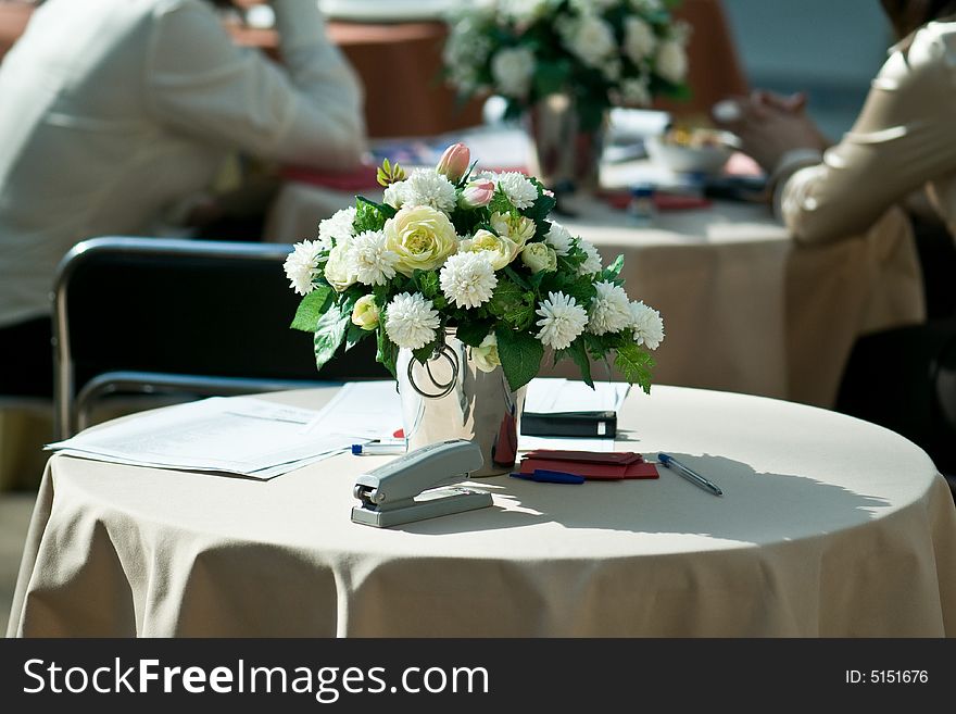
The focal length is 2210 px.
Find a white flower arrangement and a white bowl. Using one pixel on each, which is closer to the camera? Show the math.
White flower arrangement: at (467, 278), depth ≈ 205.5 cm
White bowl: at (688, 155), depth ≈ 396.8 cm
Comparison: 205.5 < 396.8
Closer to the camera: white flower arrangement
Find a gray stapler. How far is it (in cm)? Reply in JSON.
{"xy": [420, 485], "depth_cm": 205.7}
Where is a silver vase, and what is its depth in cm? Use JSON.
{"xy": [460, 404], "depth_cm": 218.1}
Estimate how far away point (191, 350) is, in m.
3.107
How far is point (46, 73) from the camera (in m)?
3.570
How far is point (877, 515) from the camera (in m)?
2.056
